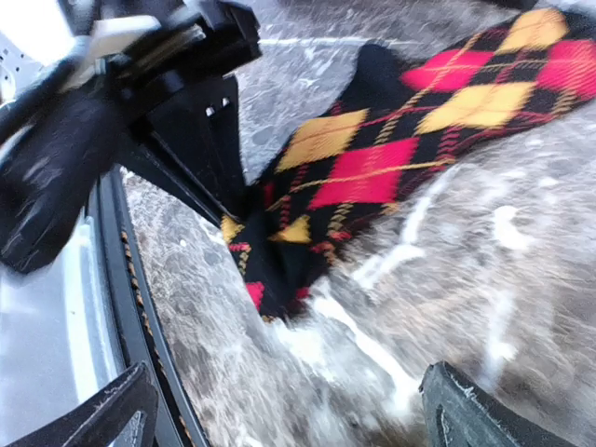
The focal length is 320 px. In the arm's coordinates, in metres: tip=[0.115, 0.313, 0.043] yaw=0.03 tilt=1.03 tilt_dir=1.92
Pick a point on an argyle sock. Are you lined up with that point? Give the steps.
Argyle sock: at (404, 120)
Spot straight below the gripper: (328, 385)
Error right in the image ≈ 0.051 m
Error up in the image ≈ 0.114 m
Image right, in the arm's axes = (cos(yaw), sin(yaw)) = (cos(0.03), sin(0.03)) = (1.000, 0.030)
Image up, in the arm's axes = (-sin(yaw), cos(yaw)) = (-0.030, 1.000)
Move = error right * image right + error up * image up = 0.051 * (1.000, 0.030) + 0.114 * (-0.030, 1.000) = (0.048, 0.116) m
New position = tip + move = (0.115, 0.313) + (0.048, 0.116) = (0.163, 0.429) m
Distance to move = sqrt(0.048^2 + 0.116^2) = 0.126 m
Lined up (within 0.02 m)? 0.126 >= 0.02, so no
